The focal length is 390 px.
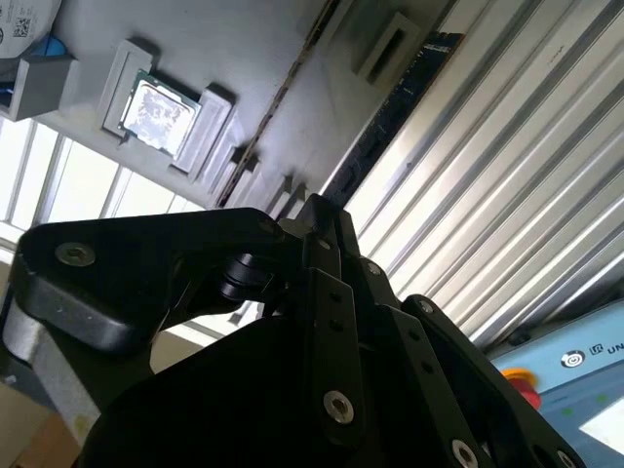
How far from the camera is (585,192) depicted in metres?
0.261

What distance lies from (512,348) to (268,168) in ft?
0.774

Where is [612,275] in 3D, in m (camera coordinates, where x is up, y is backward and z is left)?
(-0.032, -0.293, -0.232)

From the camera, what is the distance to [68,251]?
2.83 inches

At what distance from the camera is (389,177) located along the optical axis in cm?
25.6

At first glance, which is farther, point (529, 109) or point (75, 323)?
point (529, 109)

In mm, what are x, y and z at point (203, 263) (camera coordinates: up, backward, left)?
(-7, -93, 26)

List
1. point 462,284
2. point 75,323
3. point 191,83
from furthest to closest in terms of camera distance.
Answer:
point 462,284 → point 191,83 → point 75,323

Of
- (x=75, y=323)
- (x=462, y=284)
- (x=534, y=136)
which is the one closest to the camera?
(x=75, y=323)

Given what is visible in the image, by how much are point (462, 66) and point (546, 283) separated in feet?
0.593

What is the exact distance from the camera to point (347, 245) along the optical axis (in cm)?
12.7

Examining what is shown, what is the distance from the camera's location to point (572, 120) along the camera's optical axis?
0.238 m

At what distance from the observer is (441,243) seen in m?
0.280

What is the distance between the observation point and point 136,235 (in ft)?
0.275

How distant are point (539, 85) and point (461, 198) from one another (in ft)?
0.265

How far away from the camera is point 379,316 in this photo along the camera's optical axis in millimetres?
97

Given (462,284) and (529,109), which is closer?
(529,109)

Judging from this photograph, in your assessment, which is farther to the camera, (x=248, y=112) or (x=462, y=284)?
(x=462, y=284)

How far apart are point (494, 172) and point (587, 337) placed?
145 millimetres

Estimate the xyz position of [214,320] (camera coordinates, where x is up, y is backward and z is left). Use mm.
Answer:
(-71, -315, 79)

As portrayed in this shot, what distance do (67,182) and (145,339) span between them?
236 mm

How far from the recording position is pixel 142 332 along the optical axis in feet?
0.221

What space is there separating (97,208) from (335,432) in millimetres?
261
